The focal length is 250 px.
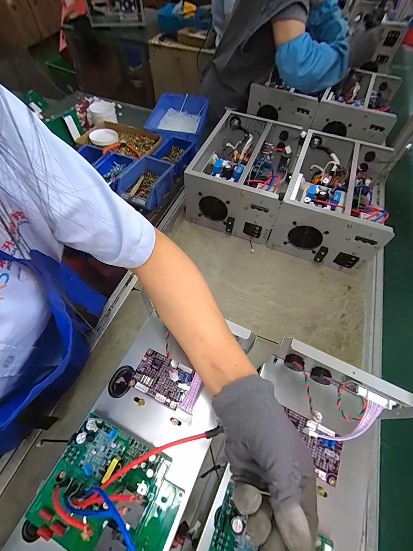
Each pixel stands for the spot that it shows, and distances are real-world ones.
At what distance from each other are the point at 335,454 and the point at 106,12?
2821 mm

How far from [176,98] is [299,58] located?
1.671 feet

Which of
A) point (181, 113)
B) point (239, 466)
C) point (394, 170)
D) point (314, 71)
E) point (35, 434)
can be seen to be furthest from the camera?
point (181, 113)

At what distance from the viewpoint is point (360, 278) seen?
70.4cm

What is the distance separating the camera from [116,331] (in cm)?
61.3

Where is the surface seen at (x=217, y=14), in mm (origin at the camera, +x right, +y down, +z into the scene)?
(54, -1227, 1158)

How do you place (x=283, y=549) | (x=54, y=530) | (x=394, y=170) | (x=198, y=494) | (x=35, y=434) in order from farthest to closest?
1. (x=394, y=170)
2. (x=35, y=434)
3. (x=198, y=494)
4. (x=54, y=530)
5. (x=283, y=549)

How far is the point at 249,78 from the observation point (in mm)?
889

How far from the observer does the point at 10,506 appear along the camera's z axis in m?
0.43

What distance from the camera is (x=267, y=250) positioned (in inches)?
29.58

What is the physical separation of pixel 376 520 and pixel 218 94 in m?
1.41

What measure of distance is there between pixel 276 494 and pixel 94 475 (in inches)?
9.40

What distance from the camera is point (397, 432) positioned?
508 mm

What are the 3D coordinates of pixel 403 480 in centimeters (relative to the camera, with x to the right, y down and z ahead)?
(38.6, 40.0, 48.1)

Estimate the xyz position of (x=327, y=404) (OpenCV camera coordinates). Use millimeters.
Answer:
(208, 221, 422)

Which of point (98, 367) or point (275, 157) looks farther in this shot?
point (275, 157)

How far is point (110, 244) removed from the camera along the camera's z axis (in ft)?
0.86

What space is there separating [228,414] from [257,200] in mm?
521

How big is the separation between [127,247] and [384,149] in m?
0.85

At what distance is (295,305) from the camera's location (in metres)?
0.66

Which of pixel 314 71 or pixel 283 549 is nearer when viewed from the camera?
pixel 283 549

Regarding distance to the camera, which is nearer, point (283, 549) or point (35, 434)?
point (283, 549)

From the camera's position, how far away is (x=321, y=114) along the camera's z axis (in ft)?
2.96
